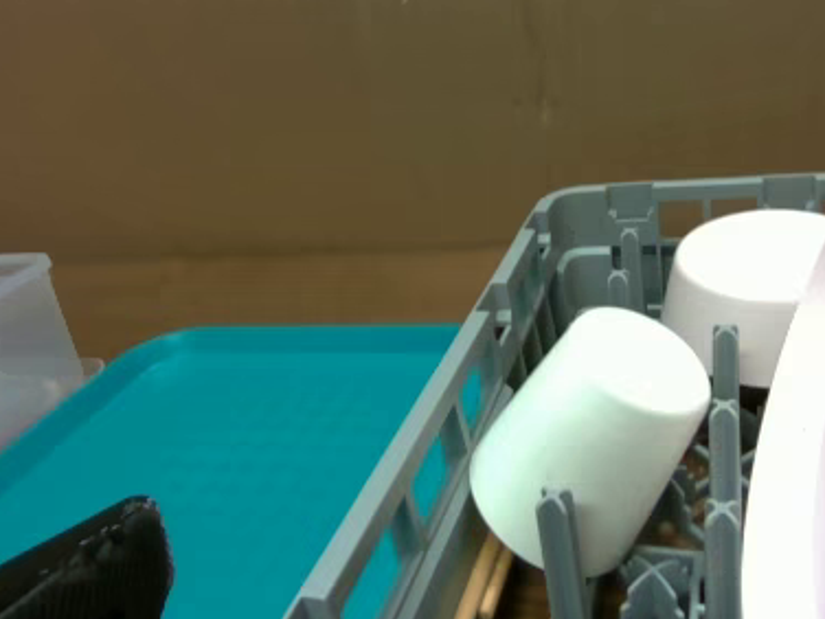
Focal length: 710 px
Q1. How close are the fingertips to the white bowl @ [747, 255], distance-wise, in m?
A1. 0.286 meters

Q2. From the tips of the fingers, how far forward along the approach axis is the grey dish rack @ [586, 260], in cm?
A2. 36.2 centimeters

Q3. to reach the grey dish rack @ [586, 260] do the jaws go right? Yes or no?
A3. yes

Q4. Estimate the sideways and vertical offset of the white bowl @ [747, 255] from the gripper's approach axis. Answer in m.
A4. 0.117 meters to the right / 0.065 meters down

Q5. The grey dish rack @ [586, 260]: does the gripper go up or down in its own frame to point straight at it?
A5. down

